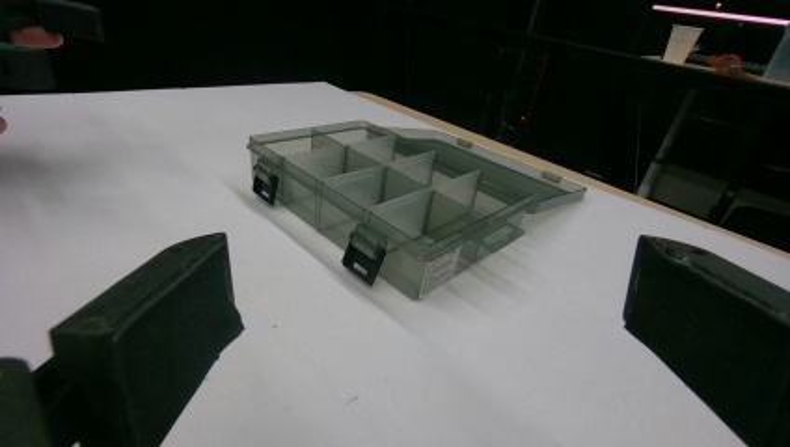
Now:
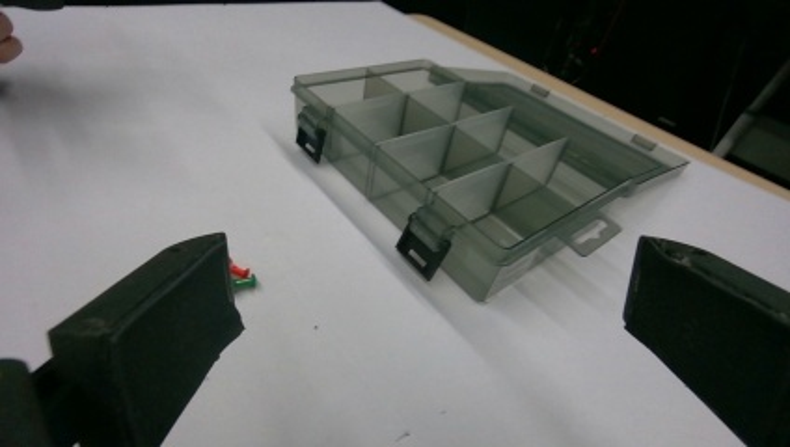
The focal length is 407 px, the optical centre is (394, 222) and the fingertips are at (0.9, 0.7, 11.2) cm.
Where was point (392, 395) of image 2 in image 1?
[342, 371]
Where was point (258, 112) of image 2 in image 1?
[219, 171]
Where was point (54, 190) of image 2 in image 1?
[34, 241]
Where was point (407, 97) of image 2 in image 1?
[346, 148]
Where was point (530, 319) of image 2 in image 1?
[458, 310]
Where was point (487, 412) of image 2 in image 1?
[423, 378]
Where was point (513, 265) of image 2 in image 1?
[437, 262]
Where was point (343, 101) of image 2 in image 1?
[293, 152]
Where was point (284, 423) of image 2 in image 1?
[247, 397]
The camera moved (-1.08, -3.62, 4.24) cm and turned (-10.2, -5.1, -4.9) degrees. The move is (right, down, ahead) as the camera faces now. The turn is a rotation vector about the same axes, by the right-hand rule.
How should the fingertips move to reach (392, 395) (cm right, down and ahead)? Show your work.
In image 1: (342, 371)
Lens distortion: small
Without the rotation = (342, 371) rotated by (10.2, 5.1, 4.9) degrees = (371, 289)
Parallax in y = 289 - 395 = -106 px
Pixels from centre = 289 - 222 = 67 px
Depth = (focal length * move down - pixels from centre * move ahead) / parallax = (407 * (-3.62) - 67 * 4.24) / (-106) = (-1473.34 - 284.08) / (-106) = -1757.42 / (-106) = 16.6 cm
Right of the camera = (x - centre x) * depth / focal length = (392 - 394) * 16.6 / 407 = -0.1 cm
Down from the camera = (y - centre y) * depth / focal length = (395 - 222) * 16.6 / 407 = 7.1 cm
Offset = (right, down, depth) - fingertips = (-0.1, 7.1, 16.6) - (0.9, 0.7, 11.2) = (-1.0, 6.4, 5.4) cm
Between the fingers? no
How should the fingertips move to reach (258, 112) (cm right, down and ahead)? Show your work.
In image 1: (219, 171)
Lens distortion: small
Without the rotation = (219, 171) rotated by (10.2, 5.1, 4.9) degrees = (262, 84)
Parallax in y = 84 - 112 = -28 px
Pixels from centre = 84 - 222 = -138 px
Depth = (focal length * move down - pixels from centre * move ahead) / parallax = (407 * (-3.62) - (-138) * 4.24) / (-28) = (-1473.34 - (-585.12)) / (-28) = -888.22 / (-28) = 31.7 cm
Right of the camera = (x - centre x) * depth / focal length = (258 - 394) * 31.7 / 407 = -10.6 cm
Down from the camera = (y - centre y) * depth / focal length = (112 - 222) * 31.7 / 407 = -8.6 cm
Offset = (right, down, depth) - fingertips = (-10.6, -8.6, 31.7) - (0.9, 0.7, 11.2) = (-11.5, -9.3, 20.5) cm
Between the fingers? no
